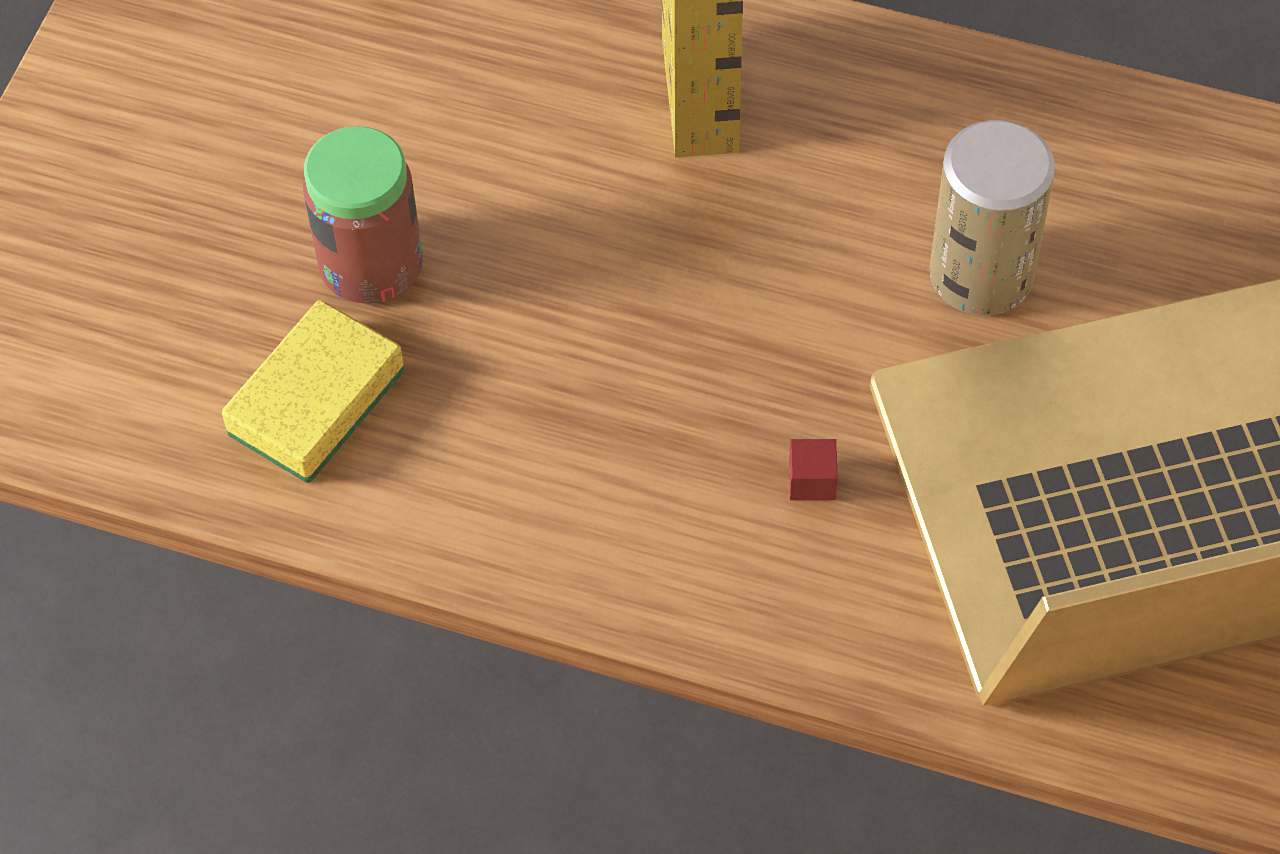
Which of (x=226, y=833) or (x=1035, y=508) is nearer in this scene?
(x=1035, y=508)

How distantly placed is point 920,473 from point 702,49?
0.294 meters

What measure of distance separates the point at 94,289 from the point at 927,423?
1.744ft

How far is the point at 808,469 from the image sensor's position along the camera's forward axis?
5.501 ft

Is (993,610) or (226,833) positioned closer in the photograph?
(993,610)

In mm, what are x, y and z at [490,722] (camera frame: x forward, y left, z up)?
(2397, 127, -251)

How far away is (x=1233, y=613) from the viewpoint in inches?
60.74

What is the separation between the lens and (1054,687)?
63.73 inches

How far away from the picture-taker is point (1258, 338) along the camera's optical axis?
1.738 meters

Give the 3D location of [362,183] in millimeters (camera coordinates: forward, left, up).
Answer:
(1690, 166, 146)

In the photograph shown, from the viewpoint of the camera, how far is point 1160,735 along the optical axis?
1615mm

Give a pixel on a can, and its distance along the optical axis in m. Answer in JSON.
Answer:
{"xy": [991, 216], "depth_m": 1.668}

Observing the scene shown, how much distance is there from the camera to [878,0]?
9.162 ft

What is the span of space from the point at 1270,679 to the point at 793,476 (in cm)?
30.1

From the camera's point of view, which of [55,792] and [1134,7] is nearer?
[55,792]

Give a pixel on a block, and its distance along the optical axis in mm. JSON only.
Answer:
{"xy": [813, 469], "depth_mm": 1677}

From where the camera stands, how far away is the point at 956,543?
1667mm

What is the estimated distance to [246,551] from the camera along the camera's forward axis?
1686 mm

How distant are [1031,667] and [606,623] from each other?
26.0 centimetres
